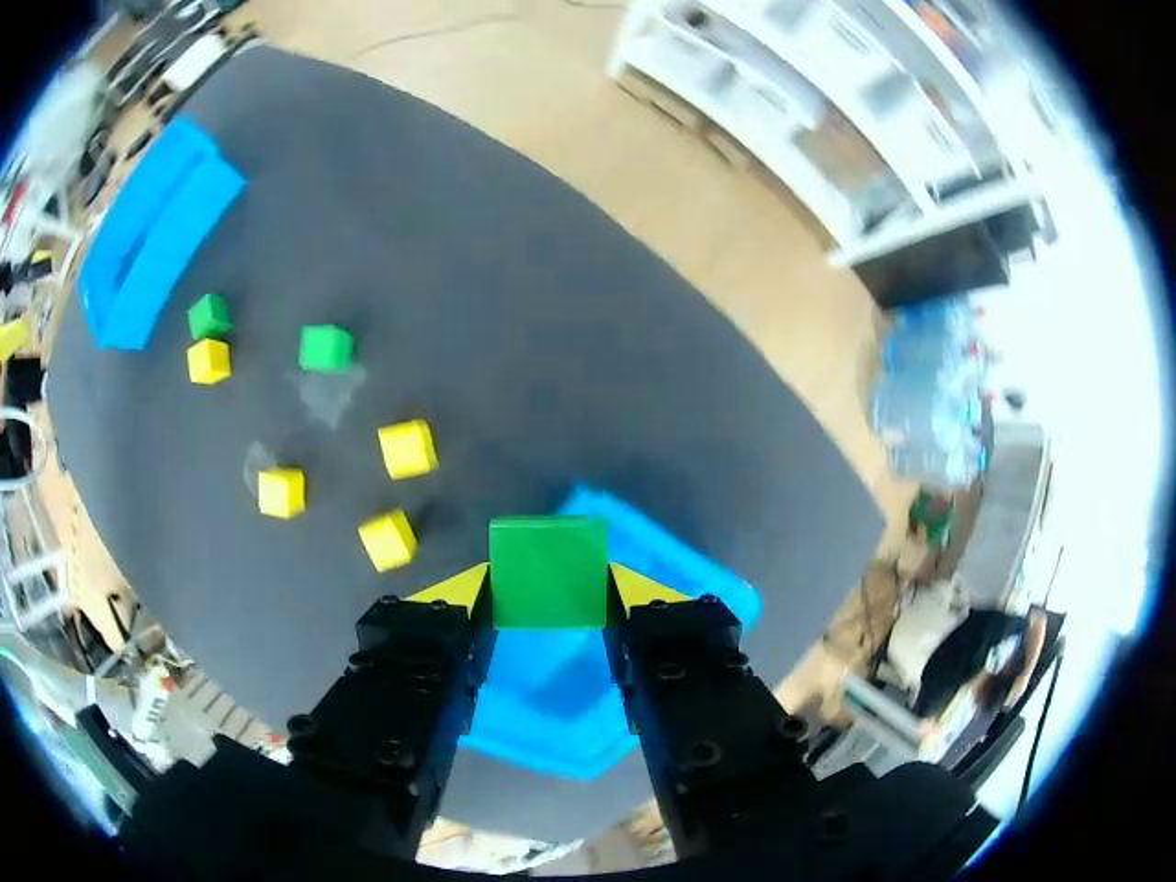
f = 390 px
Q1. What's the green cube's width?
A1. 1.3 inches

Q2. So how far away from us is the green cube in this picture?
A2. 4.1 inches

